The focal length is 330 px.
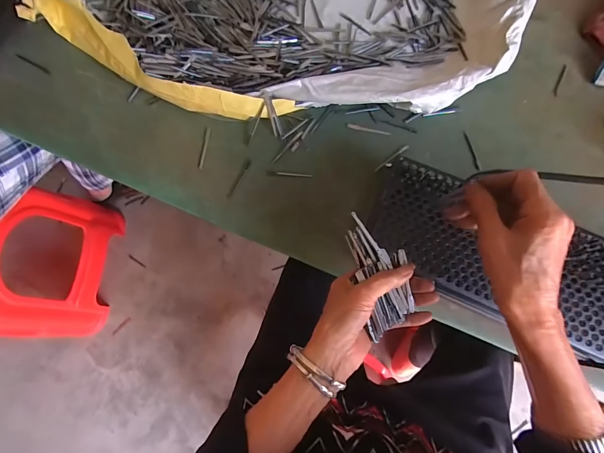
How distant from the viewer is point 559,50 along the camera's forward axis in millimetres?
552

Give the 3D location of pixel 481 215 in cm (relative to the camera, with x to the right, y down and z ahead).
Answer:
(16.3, -1.0, 29.5)

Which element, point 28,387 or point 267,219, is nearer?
point 267,219

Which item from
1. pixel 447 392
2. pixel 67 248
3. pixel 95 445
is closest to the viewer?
pixel 447 392

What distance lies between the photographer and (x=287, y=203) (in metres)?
0.48

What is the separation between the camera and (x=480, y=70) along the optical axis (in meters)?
0.48

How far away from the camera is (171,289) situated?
3.387 ft

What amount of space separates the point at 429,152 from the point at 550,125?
0.20 meters

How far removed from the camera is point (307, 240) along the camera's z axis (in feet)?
1.54

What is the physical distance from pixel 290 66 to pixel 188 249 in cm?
73.3

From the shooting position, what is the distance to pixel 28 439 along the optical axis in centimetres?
91.2

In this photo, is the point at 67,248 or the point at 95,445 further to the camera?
the point at 67,248

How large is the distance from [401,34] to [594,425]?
57.2cm

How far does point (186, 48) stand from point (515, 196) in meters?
0.49

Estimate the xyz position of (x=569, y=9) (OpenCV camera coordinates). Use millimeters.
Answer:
(481, -391, 585)

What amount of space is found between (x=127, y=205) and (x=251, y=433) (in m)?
0.97

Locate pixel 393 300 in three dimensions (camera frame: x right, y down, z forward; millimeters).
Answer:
(96, 79, 345)

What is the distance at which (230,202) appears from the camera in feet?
1.56

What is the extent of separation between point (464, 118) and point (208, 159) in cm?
40.5

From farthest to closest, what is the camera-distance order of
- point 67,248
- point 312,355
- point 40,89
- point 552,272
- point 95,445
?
point 67,248
point 95,445
point 40,89
point 312,355
point 552,272

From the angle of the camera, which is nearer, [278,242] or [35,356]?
[278,242]

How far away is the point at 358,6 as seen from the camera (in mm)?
562

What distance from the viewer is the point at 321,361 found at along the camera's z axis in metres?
0.30
